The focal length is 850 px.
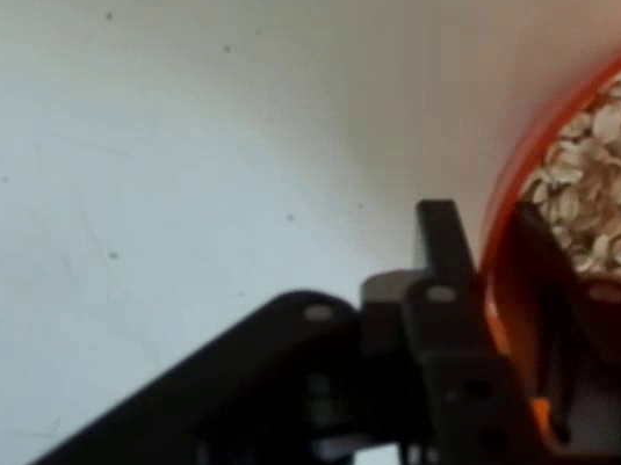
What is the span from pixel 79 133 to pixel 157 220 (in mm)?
26

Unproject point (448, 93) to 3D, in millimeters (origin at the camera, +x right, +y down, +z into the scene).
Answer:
(30, -30, 183)

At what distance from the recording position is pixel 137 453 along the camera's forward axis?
95mm

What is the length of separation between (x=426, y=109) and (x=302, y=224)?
0.124 feet

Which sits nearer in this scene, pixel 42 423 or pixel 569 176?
pixel 569 176

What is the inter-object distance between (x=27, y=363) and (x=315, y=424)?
104 mm

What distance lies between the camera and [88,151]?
0.187m

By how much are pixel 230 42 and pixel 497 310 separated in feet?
0.256

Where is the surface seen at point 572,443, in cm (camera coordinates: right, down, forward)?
(3.9, 3.1, 12.8)

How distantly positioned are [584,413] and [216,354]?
53 mm

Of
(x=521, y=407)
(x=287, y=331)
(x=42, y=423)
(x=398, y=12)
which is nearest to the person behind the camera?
(x=521, y=407)

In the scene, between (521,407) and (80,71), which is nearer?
(521,407)

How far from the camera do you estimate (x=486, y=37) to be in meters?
0.179

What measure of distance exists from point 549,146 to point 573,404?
69 millimetres

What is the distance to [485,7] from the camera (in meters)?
0.177

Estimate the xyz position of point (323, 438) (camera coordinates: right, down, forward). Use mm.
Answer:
(2, 29, 124)

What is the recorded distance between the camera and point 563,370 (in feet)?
0.438

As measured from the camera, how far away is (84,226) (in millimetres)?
192

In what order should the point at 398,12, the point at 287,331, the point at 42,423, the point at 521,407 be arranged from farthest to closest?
1. the point at 42,423
2. the point at 398,12
3. the point at 287,331
4. the point at 521,407

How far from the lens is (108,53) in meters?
0.180

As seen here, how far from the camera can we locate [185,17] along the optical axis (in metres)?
0.178

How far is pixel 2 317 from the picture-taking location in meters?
0.199

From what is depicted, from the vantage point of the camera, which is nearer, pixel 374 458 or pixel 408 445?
pixel 408 445
